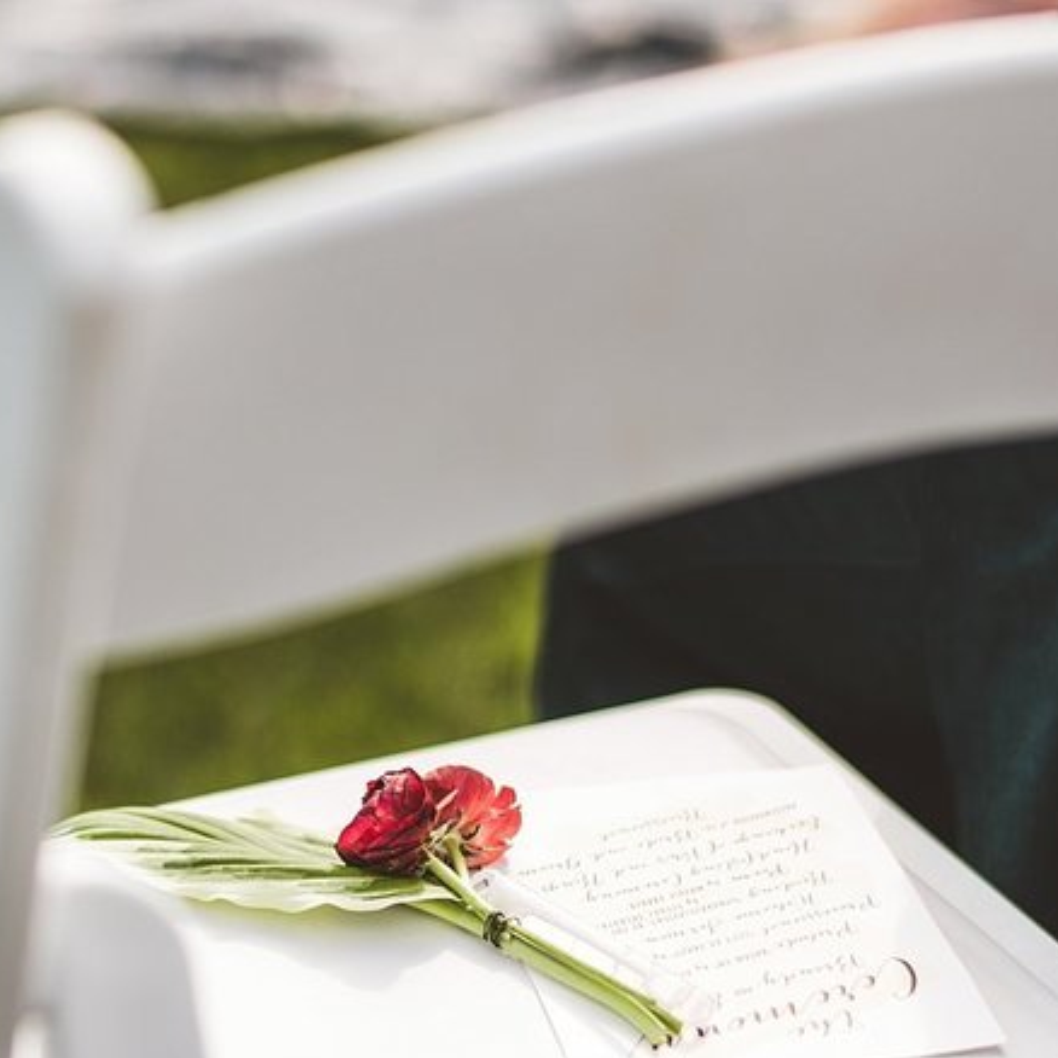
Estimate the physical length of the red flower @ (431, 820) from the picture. Roughly 2.2 inches.
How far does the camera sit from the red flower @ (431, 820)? Roughly 43.8 inches.
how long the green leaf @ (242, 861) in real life Roughly 4.7 inches.
